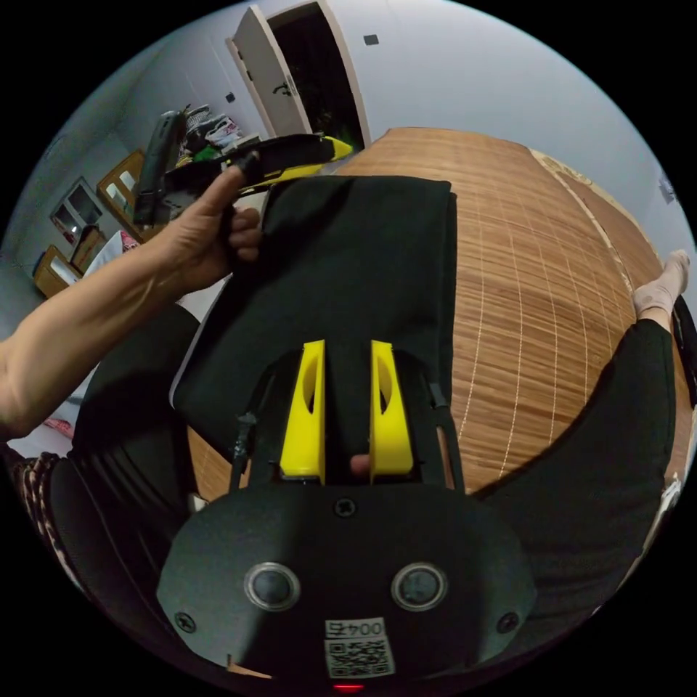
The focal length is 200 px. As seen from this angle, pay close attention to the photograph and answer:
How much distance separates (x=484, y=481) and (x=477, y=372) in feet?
0.427

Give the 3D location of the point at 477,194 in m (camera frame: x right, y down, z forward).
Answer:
(0.327, -0.406, 0.362)

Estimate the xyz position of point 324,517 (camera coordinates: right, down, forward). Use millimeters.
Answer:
(-7, 43, 43)

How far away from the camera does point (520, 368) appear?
20.8cm

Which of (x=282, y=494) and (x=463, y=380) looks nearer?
(x=282, y=494)

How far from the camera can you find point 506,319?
235mm

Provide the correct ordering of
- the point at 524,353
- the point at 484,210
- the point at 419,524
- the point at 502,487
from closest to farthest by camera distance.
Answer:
the point at 419,524 → the point at 502,487 → the point at 524,353 → the point at 484,210

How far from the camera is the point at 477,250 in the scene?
0.952 ft

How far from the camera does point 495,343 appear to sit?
228 millimetres

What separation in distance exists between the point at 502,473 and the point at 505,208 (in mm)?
546

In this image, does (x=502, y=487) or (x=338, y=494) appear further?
(x=502, y=487)

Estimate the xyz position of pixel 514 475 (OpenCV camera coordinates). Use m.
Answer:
(0.192, 0.143, 0.163)

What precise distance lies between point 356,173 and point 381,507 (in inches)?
30.36

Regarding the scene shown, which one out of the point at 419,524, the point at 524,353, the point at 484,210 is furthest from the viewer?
the point at 484,210

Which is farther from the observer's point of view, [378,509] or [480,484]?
[480,484]

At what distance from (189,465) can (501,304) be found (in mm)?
561

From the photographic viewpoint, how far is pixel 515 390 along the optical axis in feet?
0.657

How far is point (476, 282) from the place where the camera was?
0.267 m

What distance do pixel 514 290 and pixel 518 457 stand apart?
0.240 metres

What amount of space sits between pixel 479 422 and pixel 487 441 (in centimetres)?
2.4

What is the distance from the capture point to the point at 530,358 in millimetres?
209

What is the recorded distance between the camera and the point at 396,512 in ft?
0.143

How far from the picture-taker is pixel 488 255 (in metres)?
0.282
